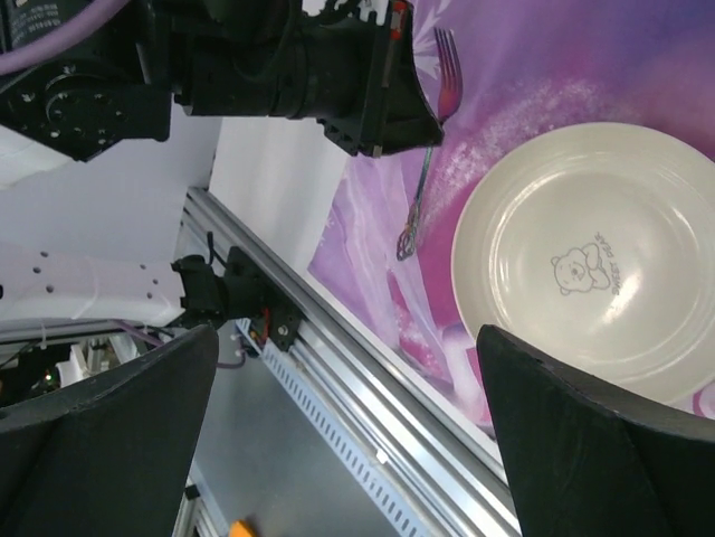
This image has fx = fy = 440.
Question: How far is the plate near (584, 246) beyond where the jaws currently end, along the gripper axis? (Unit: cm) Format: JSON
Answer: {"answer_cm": 13.5}

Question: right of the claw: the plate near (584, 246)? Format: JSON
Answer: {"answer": true}

